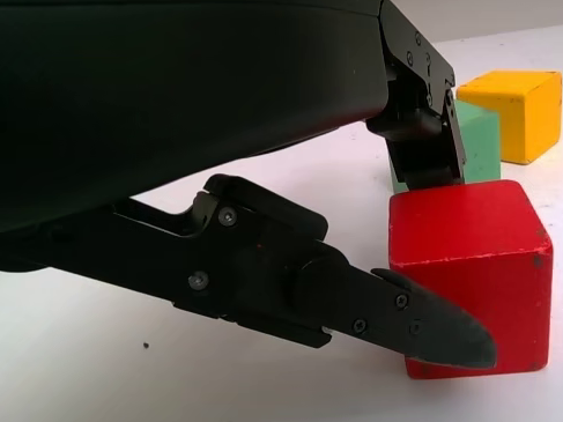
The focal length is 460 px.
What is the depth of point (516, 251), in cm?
12.2
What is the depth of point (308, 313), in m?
0.093
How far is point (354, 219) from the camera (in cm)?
26.4
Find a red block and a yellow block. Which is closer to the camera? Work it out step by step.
Red block: pixel (476, 263), depth ≈ 12.3 cm
Yellow block: pixel (525, 98), depth ≈ 25.2 cm
Comparison: 12.3 < 25.2
Closer: red block
